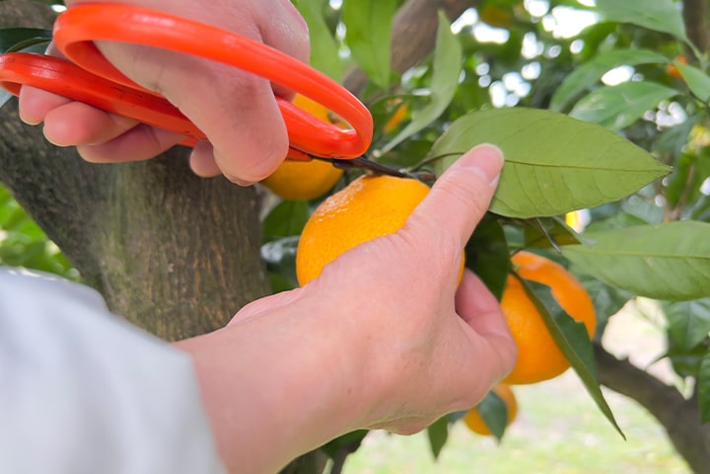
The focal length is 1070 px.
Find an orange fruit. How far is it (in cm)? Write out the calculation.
Pixel: (355, 220)
Opposite edges: (296, 260), (418, 181)
Size in the image = √((418 - 296)² + (260 - 181)²) = 145 px
Actual size ≈ 7.0 cm
Depth = focal length · actual size / size in the image = 1070 · 7.0 / 145 = 51.7 cm
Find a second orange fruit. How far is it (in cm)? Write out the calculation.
Pixel: (532, 321)
Opposite edges: (534, 382), (546, 258)
Size in the image = √((546 - 534)² + (382 - 258)²) = 125 px
Actual size ≈ 6.7 cm
Depth = focal length · actual size / size in the image = 1070 · 6.7 / 125 = 57.4 cm
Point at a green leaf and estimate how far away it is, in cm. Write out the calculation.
Pixel: (550, 161)
Opposite edges: (436, 141), (663, 175)
Size in the image = √((663 - 436)² + (175 - 141)²) = 230 px
Actual size ≈ 10.4 cm
Depth = focal length · actual size / size in the image = 1070 · 10.4 / 230 = 48.4 cm
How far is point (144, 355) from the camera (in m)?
0.326
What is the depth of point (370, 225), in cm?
50.7
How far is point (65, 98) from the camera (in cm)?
48.7
